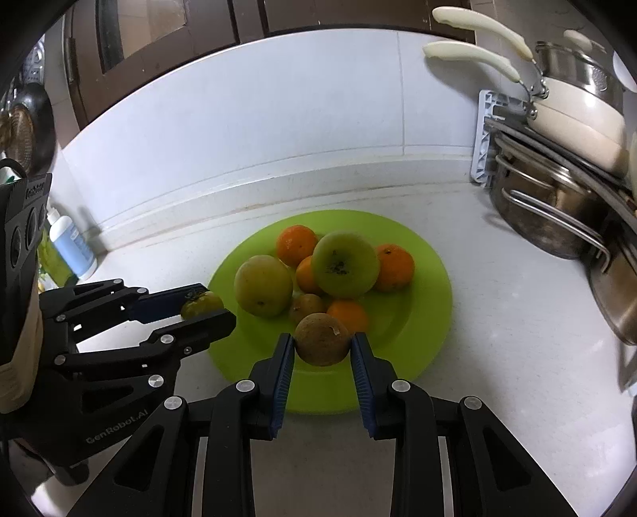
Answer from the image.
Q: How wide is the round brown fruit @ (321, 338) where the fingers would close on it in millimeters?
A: Roughly 26 millimeters
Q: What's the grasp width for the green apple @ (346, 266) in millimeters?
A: Roughly 48 millimeters
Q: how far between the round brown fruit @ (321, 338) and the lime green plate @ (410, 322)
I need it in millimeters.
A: Roughly 93 millimeters
